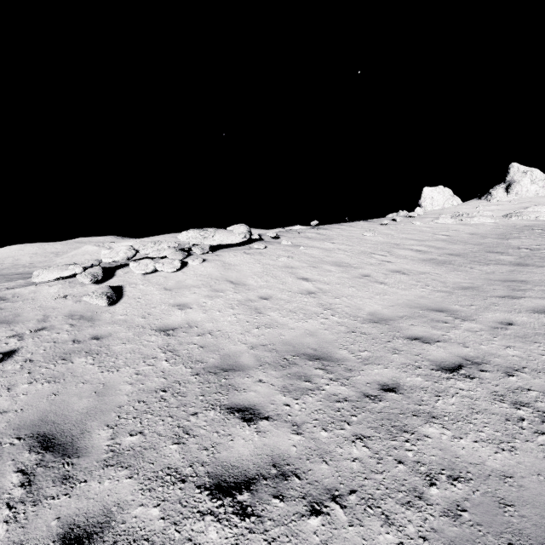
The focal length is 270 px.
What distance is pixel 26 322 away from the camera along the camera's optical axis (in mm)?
6527

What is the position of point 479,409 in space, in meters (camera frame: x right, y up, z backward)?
(2.96, -1.95, -3.89)

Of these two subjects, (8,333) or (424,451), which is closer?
(424,451)

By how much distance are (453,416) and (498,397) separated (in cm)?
96

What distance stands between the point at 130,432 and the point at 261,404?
1.76 meters

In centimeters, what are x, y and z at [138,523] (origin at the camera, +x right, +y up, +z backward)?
(-124, -232, -252)

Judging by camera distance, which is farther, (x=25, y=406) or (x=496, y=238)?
(x=496, y=238)

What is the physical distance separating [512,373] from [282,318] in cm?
448

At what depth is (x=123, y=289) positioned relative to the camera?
27.5 feet

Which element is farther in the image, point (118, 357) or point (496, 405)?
point (118, 357)

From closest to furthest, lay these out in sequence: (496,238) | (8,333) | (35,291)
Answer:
1. (8,333)
2. (35,291)
3. (496,238)

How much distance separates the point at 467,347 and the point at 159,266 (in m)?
8.92

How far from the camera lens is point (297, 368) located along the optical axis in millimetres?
4996

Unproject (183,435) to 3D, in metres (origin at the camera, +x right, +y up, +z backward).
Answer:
(-1.14, -2.09, -3.49)

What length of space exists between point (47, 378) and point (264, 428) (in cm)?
381

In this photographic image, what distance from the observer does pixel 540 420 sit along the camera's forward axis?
367 cm

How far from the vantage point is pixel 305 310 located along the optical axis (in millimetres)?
7320

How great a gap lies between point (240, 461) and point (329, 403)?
1574 millimetres

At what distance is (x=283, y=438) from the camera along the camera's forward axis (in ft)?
11.4

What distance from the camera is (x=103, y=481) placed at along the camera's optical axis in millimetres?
2896

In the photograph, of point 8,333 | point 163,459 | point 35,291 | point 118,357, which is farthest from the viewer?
point 35,291

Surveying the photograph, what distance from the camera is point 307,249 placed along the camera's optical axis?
12.6 metres

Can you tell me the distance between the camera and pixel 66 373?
4.72 metres
